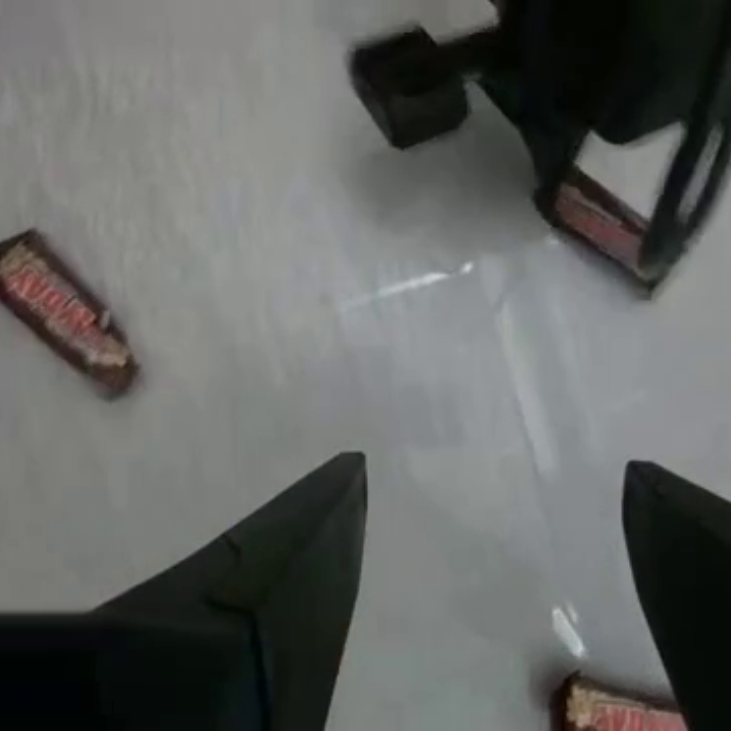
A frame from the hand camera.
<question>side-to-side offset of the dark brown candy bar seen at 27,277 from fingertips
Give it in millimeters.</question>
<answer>From here, 202 mm to the left.</answer>
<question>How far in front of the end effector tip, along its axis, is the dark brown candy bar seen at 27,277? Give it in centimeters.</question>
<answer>20.3 cm in the pointing direction.</answer>
